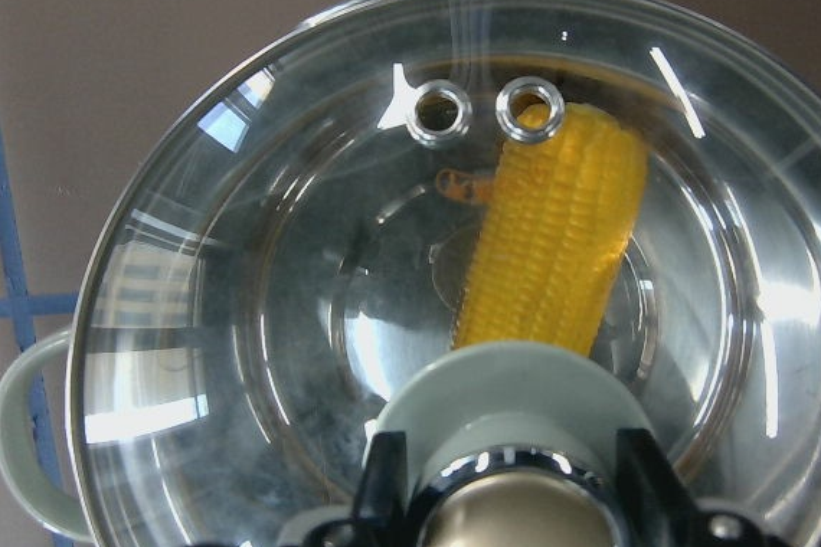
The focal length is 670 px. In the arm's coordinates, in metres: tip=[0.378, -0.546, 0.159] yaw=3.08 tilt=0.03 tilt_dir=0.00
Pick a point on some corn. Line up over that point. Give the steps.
Corn: at (566, 192)
Going straight down, the gripper lands at: (513, 465)
Gap right in the image: about 0.020 m
Gap up in the image: about 0.062 m
Image right, in the arm's axes = (cos(yaw), sin(yaw)) = (cos(3.08), sin(3.08)) = (-0.998, 0.062)
Image up, in the arm's axes = (-sin(yaw), cos(yaw)) = (-0.062, -0.998)
Move = gap right * image right + gap up * image up = 0.020 * (-0.998, 0.062) + 0.062 * (-0.062, -0.998) = (-0.024, -0.061) m
Target = tip + move = (0.378, -0.546) + (-0.024, -0.061) = (0.354, -0.607) m
Distance to move = sqrt((-0.024)^2 + (-0.061)^2) = 0.066 m
Lined up before the move (within 0.02 m)? 0.066 >= 0.02, so no
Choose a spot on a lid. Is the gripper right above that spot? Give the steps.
Lid: at (275, 278)
Going straight down, the gripper lands at: (513, 465)
Gap right in the image: about -0.086 m
Gap up in the image: about 0.029 m
Image right, in the arm's axes = (cos(yaw), sin(yaw)) = (cos(3.08), sin(3.08)) = (-0.998, 0.062)
Image up, in the arm's axes = (-sin(yaw), cos(yaw)) = (-0.062, -0.998)
Move = gap right * image right + gap up * image up = -0.086 * (-0.998, 0.062) + 0.029 * (-0.062, -0.998) = (0.084, -0.034) m
Target = tip + move = (0.378, -0.546) + (0.084, -0.034) = (0.462, -0.580) m
Distance to move = sqrt(0.084^2 + (-0.034)^2) = 0.091 m
Lined up (within 0.02 m)? 0.091 >= 0.02, so no
